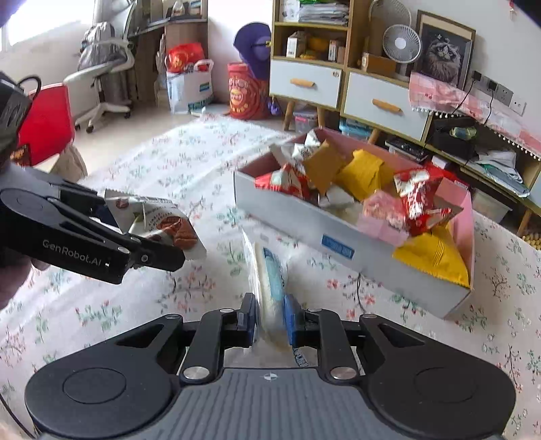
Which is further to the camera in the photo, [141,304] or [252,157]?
[252,157]

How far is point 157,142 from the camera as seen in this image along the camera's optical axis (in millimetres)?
425

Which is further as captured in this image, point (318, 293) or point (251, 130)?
point (251, 130)

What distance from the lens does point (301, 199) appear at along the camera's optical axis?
0.754ft

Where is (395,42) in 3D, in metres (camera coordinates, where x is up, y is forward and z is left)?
(0.837, 0.722, -0.526)

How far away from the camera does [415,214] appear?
185 millimetres

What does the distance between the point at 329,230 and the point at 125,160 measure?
376mm

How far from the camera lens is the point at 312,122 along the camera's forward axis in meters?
1.15

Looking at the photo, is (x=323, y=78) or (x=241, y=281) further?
(x=323, y=78)

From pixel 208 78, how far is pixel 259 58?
1.713ft

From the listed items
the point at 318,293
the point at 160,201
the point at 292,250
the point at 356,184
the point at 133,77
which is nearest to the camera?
the point at 160,201

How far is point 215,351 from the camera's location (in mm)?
66

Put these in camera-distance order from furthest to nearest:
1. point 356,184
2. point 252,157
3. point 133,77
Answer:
point 133,77 > point 252,157 > point 356,184

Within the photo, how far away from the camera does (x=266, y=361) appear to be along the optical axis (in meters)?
0.16

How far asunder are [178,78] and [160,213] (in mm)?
1610

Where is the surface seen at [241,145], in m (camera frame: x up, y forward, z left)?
(0.163, 0.411, 0.052)

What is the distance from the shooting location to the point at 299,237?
244mm

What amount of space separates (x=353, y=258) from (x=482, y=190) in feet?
3.35

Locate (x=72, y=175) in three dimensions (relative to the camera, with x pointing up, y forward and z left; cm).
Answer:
(14.2, 41.6, 44.5)

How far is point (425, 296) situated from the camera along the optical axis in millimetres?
184

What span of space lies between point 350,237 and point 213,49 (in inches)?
73.96

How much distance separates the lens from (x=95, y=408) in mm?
34

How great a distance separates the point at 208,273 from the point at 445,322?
0.23m
